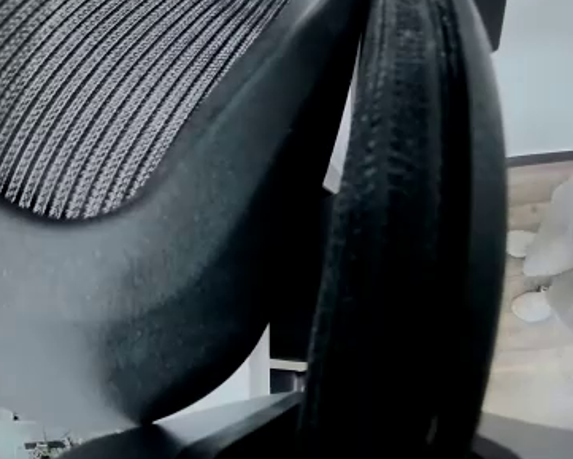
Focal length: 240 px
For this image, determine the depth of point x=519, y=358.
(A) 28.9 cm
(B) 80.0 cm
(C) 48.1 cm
(C) 48.1 cm
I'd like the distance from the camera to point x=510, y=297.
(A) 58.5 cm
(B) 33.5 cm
(A) 58.5 cm
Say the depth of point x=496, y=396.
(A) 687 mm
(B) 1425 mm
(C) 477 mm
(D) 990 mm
(C) 477 mm
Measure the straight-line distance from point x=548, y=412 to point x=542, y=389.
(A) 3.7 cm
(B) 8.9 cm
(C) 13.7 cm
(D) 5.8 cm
(B) 8.9 cm
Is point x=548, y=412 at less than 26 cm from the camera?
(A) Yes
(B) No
(B) No
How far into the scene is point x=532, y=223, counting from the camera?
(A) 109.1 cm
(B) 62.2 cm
(B) 62.2 cm
